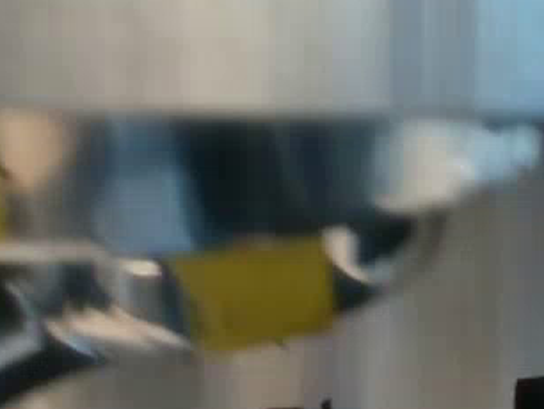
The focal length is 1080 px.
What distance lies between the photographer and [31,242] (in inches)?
3.29

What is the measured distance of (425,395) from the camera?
19.3 cm

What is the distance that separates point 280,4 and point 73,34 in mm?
11

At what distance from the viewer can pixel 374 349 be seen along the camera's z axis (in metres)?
0.193

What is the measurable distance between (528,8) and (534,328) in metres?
0.142

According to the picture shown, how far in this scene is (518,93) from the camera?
0.053 meters

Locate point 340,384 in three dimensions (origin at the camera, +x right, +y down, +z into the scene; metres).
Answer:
(0.012, 0.033, 0.196)

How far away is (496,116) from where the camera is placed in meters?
0.054

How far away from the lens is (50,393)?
209 millimetres

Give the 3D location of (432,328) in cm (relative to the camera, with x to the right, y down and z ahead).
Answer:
(2.8, 2.2, 19.0)

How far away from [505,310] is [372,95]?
13.8cm

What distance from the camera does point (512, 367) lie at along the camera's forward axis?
7.42 inches

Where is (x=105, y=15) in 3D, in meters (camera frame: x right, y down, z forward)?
(-0.008, -0.010, 0.057)

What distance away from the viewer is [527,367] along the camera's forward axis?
0.617 ft

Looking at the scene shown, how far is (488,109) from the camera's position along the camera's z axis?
0.178 feet

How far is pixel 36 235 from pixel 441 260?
0.114 metres
